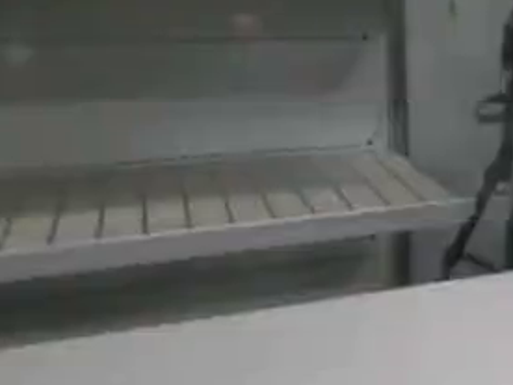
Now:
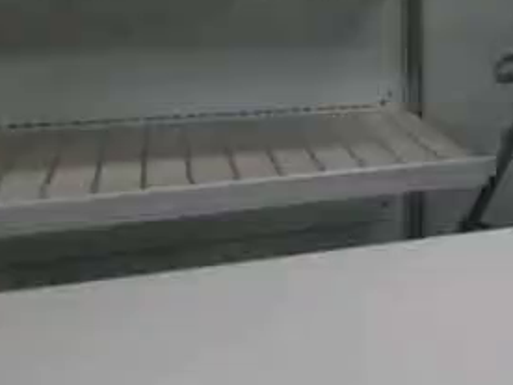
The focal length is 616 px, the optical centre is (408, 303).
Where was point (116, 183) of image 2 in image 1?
[119, 227]
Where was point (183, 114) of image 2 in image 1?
[180, 156]
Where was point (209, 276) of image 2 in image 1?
[215, 326]
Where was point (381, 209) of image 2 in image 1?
[370, 242]
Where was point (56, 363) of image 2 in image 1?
out of view
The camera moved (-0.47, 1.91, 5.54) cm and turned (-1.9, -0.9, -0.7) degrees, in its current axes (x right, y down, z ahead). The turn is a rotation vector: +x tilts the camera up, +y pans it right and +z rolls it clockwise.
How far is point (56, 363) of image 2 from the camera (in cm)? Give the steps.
Same point in image 1: out of view, so can't triangulate
Depth by eye: about 32.7 cm
